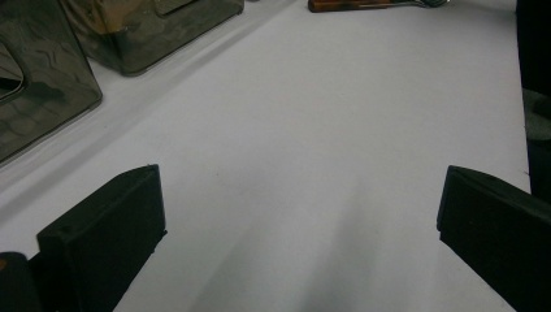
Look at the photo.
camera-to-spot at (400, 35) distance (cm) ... 28.6
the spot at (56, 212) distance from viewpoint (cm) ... 13.5
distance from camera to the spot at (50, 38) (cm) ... 14.2
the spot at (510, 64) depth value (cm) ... 26.7
